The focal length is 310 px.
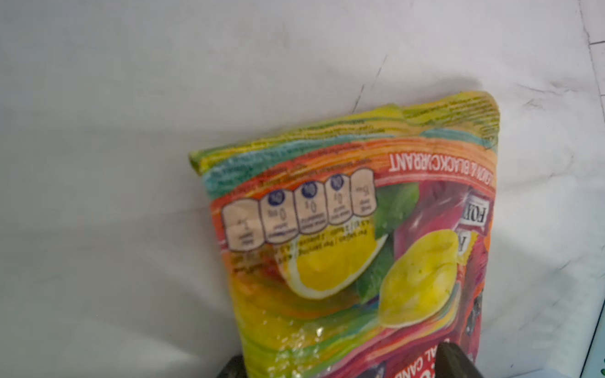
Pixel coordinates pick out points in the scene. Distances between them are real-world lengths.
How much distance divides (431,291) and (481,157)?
0.053 meters

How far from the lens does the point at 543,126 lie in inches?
7.98

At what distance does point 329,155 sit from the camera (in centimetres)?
8.1

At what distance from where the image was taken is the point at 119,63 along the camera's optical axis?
2.71 inches

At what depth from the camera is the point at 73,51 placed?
6.5cm

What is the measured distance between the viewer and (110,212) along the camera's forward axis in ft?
0.240

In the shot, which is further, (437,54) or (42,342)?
(437,54)

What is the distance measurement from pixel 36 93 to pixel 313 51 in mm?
66

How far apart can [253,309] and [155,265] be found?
2.8 centimetres

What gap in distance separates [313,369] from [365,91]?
84mm

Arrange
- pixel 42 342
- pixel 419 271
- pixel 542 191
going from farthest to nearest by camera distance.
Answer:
pixel 542 191, pixel 419 271, pixel 42 342

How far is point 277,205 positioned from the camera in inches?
2.91

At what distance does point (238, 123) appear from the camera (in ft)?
0.280

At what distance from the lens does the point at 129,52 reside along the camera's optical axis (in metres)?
0.069

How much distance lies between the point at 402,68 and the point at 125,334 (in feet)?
0.386

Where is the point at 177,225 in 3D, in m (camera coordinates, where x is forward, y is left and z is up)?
(0.082, 0.032, -0.009)

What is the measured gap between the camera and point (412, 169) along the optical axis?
9.4 cm

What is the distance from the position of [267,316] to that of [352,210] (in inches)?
1.32

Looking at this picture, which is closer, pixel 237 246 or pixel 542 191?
pixel 237 246

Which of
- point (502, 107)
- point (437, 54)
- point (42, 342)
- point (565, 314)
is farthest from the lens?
point (565, 314)

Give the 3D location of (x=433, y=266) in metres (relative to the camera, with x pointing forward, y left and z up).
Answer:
(0.106, -0.047, -0.026)

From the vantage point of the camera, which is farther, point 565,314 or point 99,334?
point 565,314

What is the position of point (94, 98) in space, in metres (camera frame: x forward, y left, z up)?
(0.068, 0.043, 0.018)
